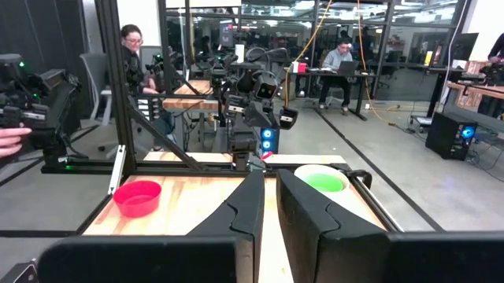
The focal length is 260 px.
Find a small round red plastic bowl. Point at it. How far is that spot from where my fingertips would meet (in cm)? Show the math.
Where the fingertips would meet: pixel (276, 185), depth: about 10.9 cm
Small round red plastic bowl: pixel (137, 195), depth: about 71.8 cm
Forward = object depth - fingertip depth = 71.8 - 10.9 = 60.9 cm
Right of the fingertips: about -33.1 cm
Down from the fingertips: about 13.4 cm
Distance = sqrt(forward^2 + right^2 + down^2) = sqrt(60.9^2 + (-33.1)^2 + 13.4^2) = 70.6 cm
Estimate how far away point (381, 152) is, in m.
3.27
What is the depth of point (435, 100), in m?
3.94
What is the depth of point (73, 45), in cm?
334.0
